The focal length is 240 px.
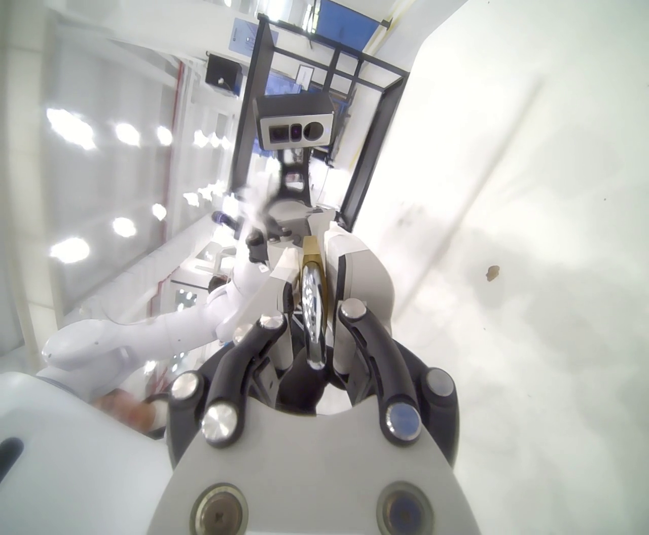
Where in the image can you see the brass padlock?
[309, 253]

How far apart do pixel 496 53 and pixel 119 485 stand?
2.107ft

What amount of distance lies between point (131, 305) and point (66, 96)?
3298mm

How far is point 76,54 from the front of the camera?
276.3 cm

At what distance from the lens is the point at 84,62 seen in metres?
2.88

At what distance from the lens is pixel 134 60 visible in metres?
3.51

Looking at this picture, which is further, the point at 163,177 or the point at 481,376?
the point at 163,177

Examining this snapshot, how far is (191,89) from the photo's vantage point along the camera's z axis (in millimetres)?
4364

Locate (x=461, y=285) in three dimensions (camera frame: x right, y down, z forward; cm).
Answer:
(13.8, 2.9, 23.2)

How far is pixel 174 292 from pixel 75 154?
3208 millimetres

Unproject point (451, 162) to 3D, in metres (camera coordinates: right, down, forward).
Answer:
(0.162, -0.114, 0.293)

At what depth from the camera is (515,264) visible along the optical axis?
184 mm

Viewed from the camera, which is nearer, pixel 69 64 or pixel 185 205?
pixel 69 64

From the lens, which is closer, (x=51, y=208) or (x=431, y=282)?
(x=431, y=282)

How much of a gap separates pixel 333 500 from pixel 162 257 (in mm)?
6065

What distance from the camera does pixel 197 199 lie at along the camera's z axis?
565.8cm

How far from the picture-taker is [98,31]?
297.3cm

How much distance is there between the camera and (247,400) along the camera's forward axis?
2.54 inches
